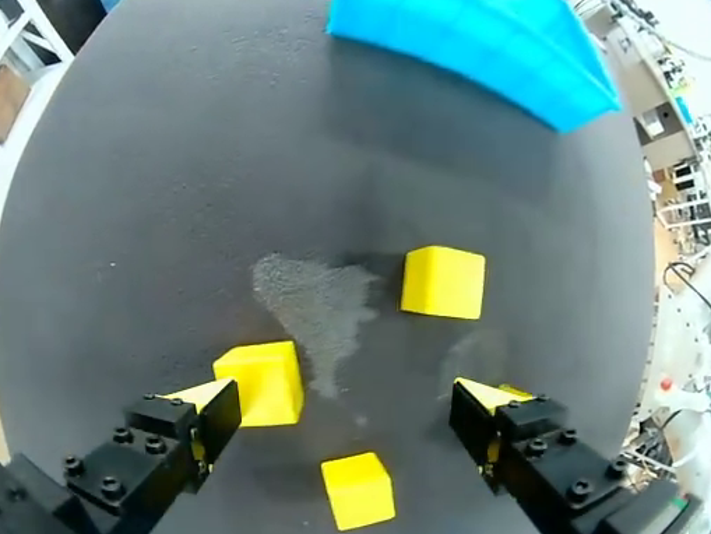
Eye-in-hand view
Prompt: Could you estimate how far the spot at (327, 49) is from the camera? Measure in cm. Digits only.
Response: 16

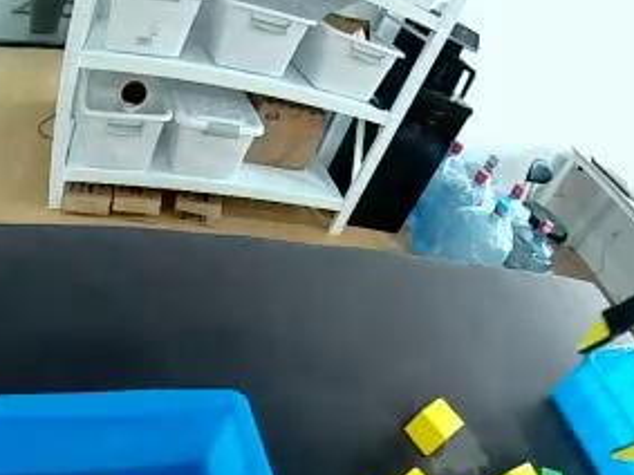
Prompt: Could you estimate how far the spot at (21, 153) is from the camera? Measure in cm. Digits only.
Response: 159

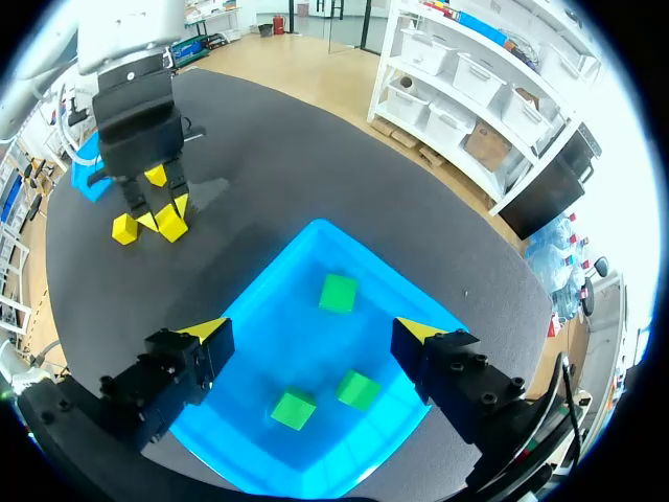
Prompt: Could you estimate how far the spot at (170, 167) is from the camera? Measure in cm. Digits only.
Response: 19

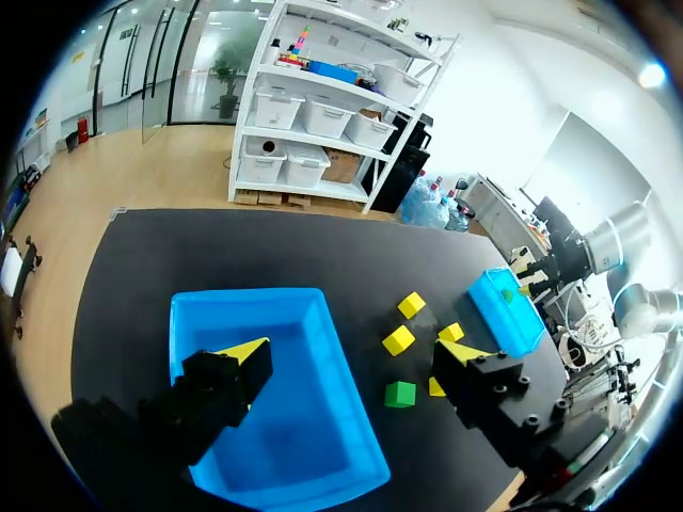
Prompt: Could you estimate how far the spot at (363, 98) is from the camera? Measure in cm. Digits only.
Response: 148

